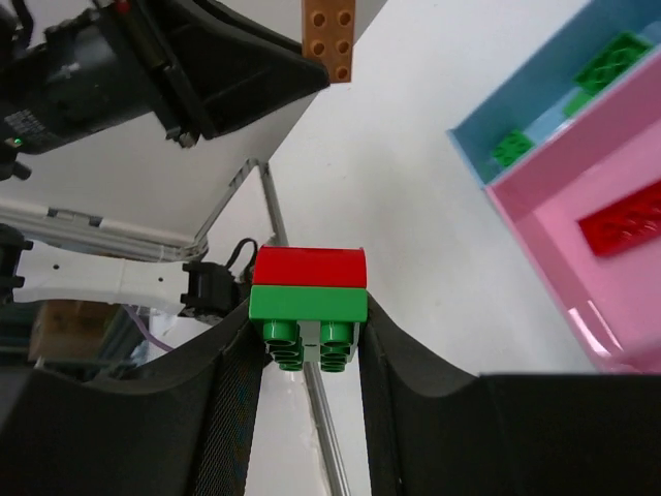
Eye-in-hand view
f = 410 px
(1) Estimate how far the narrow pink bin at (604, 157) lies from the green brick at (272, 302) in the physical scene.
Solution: 33.4 centimeters.
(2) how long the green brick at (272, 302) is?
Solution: 3.2 centimeters.
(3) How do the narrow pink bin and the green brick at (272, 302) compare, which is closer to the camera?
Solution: The green brick.
